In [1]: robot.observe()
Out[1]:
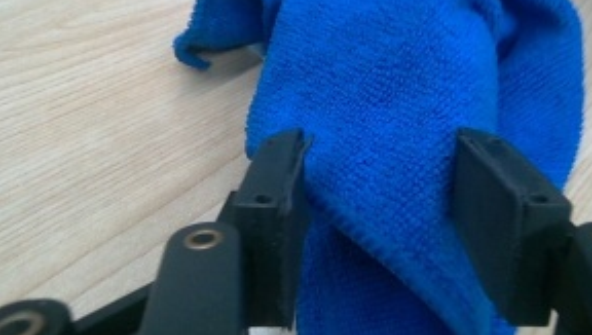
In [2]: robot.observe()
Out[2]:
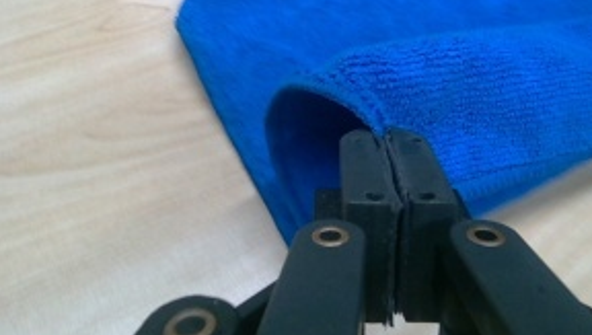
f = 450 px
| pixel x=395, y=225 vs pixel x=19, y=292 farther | pixel x=19, y=292 |
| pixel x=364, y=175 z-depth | 0.09m |
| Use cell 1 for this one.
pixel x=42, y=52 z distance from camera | 0.19m |
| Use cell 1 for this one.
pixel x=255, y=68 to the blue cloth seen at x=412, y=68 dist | 0.09m |
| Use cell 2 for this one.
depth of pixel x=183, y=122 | 0.17m |
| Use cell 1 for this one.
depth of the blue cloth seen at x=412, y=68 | 0.10m |
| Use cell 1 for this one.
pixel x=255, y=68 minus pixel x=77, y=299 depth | 0.04m |
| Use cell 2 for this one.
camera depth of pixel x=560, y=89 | 0.15m |
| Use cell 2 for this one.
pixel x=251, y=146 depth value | 0.17m |
